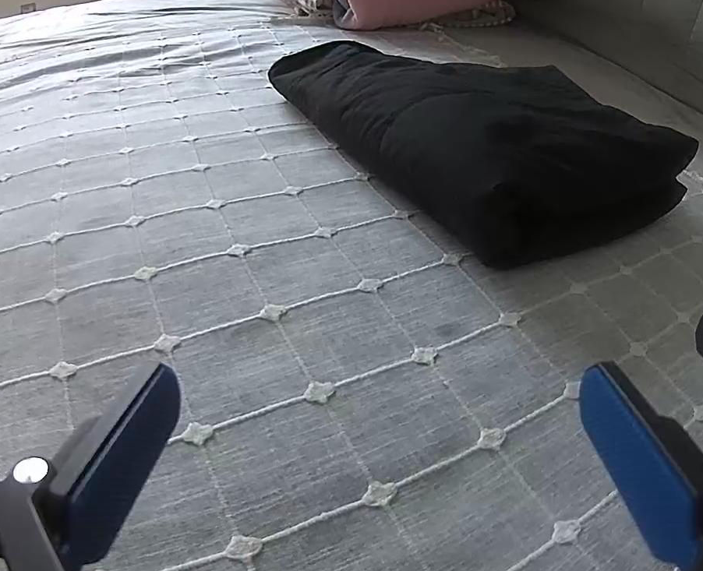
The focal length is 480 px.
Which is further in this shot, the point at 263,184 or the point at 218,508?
the point at 263,184

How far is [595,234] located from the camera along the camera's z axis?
39.1 cm

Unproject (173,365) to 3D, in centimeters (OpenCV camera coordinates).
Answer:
(-10.5, 4.9, 27.2)

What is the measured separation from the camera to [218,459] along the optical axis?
232mm

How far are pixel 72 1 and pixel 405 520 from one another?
100.13 inches

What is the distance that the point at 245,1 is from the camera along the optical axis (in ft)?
3.644

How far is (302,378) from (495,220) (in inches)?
6.92

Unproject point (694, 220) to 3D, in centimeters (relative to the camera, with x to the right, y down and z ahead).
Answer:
(39.0, -6.6, 45.1)

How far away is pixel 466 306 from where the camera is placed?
332 mm

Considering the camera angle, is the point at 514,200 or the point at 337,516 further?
the point at 514,200

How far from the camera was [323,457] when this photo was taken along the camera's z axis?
0.239 metres

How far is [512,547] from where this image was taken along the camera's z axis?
204mm

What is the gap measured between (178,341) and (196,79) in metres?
0.495

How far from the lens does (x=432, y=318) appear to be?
320 mm

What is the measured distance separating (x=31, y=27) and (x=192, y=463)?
1.267m

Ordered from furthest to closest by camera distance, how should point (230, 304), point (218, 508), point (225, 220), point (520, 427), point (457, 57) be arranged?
point (457, 57), point (225, 220), point (230, 304), point (520, 427), point (218, 508)

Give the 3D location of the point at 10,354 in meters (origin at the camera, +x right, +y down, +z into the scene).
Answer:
(-0.222, 0.051, 0.257)

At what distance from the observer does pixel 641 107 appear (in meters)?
0.724

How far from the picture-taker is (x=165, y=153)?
0.463 meters

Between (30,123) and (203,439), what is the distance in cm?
52.2

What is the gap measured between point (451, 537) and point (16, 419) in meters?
0.244

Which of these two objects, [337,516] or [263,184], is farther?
[263,184]

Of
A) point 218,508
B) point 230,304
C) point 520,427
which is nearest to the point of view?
point 218,508
